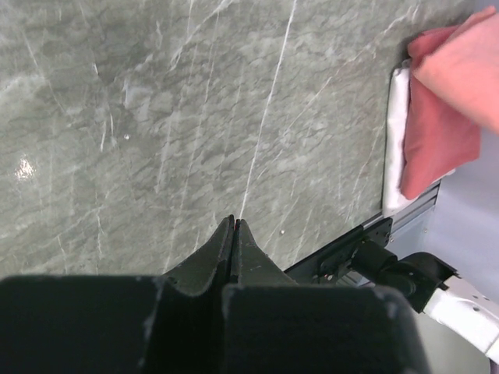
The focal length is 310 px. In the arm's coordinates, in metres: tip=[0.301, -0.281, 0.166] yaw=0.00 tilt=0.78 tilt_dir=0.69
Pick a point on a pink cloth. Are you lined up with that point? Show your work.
Pink cloth: at (460, 73)
Spot straight below the gripper: (135, 150)
Error right in the image: about 0.391 m
Error up in the image: about 0.056 m
Image right, in the arm's axes = (cos(yaw), sin(yaw)) = (cos(0.00), sin(0.00)) = (1.000, 0.000)
Image up, in the arm's axes = (-sin(yaw), cos(yaw)) = (0.000, 1.000)
Move = error right * image right + error up * image up = 0.391 * (1.000, 0.000) + 0.056 * (0.000, 1.000) = (0.391, 0.056) m
Goal = tip + move = (0.301, -0.281) + (0.391, 0.056) = (0.692, -0.225) m
Length of the move = sqrt(0.391^2 + 0.056^2) = 0.395 m
Lined up (within 0.02 m)? 0.395 >= 0.02, so no
